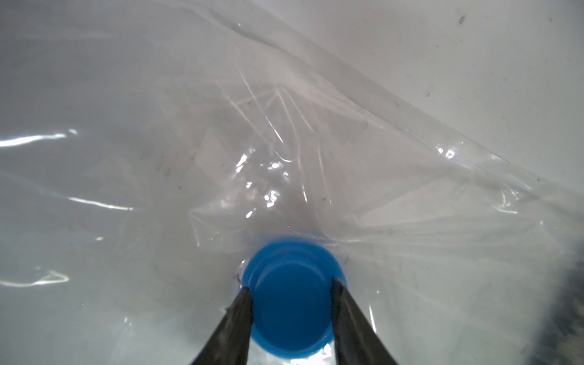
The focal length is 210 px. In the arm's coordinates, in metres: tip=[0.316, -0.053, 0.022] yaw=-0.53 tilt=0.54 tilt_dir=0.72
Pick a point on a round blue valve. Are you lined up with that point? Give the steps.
Round blue valve: pixel (291, 309)
Where the gripper would land: (291, 294)
Gap right in the picture: about -0.002 m
Gap up in the picture: about -0.001 m
Picture right, in the arm's axes = (cos(yaw), sin(yaw)) = (cos(-0.53), sin(-0.53)) = (0.863, -0.506)
Picture up, in the arm's axes = (-sin(yaw), cos(yaw)) = (0.506, 0.863)
Move = gap right * picture right + gap up * picture up = -0.002 * (0.863, -0.506) + (-0.001) * (0.506, 0.863) = (-0.002, 0.000) m
Goal = tip + move = (0.316, -0.053) + (-0.002, 0.000) = (0.314, -0.053) m
Distance to move = sqrt((-0.002)^2 + 0.000^2) = 0.002 m
Lined up (within 0.02 m)? 0.002 < 0.02, so yes
